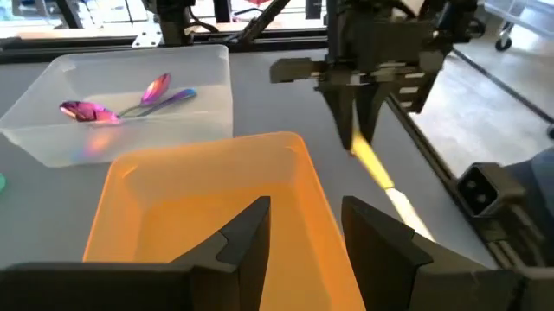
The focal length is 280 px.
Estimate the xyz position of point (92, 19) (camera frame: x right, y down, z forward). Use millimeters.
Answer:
(-1391, -1032, 2057)

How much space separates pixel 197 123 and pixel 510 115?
2312 millimetres

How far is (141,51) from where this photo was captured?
43.1cm

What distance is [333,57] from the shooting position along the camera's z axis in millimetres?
281

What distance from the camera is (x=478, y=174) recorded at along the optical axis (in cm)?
28.6

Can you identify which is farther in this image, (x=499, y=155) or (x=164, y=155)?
(x=499, y=155)

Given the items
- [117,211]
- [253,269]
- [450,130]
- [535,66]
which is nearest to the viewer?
[253,269]

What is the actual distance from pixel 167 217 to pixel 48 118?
0.753 ft

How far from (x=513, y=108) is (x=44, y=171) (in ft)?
8.395

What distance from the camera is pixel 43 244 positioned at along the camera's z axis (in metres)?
0.278

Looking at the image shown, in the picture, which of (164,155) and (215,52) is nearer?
(164,155)

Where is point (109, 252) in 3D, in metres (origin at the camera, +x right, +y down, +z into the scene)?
(-0.135, 0.075, 0.220)

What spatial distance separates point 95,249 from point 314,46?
1.756 feet

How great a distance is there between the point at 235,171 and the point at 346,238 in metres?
0.223

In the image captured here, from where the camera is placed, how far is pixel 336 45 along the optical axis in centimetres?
27.7

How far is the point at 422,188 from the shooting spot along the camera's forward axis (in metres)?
0.336

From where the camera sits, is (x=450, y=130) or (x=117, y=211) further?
(x=450, y=130)

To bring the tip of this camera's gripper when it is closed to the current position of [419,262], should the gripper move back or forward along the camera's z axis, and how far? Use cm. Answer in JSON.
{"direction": "back", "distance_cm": 5.0}

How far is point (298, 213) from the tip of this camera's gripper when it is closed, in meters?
0.202

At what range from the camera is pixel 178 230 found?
0.289m

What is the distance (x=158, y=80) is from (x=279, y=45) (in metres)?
0.263

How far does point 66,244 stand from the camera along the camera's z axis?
27.9cm

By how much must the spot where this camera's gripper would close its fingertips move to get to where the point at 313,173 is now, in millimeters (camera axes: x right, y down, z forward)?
(22, -5, 152)

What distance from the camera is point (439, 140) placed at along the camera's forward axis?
1702mm

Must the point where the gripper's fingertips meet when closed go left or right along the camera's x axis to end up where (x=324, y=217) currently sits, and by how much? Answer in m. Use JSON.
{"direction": "right", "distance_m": 0.029}

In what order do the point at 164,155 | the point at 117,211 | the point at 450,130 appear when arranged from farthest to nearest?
the point at 450,130
the point at 164,155
the point at 117,211

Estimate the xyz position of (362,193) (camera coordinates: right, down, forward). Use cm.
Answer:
(9.7, 4.1, 33.0)
